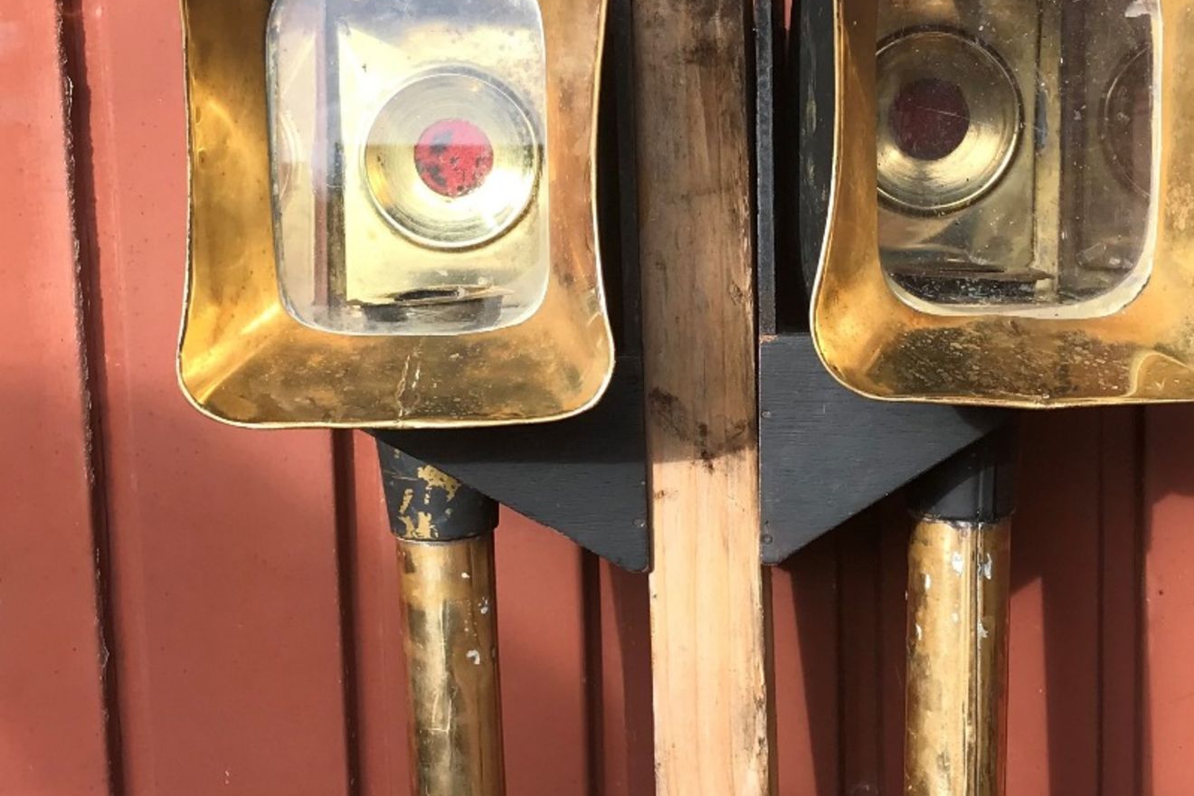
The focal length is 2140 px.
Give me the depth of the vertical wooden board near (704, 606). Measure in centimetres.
About 71.4cm from the camera.
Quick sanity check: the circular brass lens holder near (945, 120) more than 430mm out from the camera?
Yep
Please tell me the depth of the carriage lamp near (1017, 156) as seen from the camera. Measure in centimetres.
Somewhere near 70.1cm.
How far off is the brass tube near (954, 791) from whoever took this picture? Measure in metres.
About 0.707m from the camera.
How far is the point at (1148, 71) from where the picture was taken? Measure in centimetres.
The depth is 69.3cm.
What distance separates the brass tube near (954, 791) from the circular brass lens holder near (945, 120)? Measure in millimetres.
I'd say 221mm.
